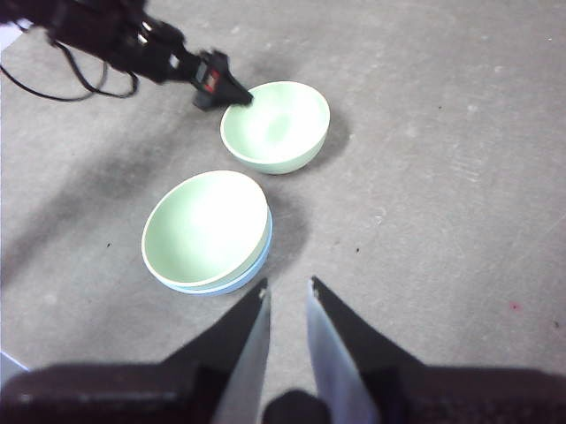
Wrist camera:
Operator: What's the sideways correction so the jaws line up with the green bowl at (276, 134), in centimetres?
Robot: Left by 1.7 centimetres
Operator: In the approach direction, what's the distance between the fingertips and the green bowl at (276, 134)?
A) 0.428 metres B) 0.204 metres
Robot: A
